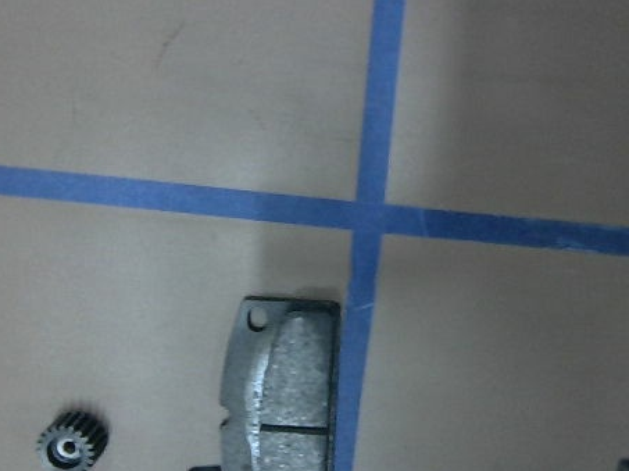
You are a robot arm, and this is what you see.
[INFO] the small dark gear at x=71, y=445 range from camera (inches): 9.4
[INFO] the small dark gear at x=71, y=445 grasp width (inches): 1.0
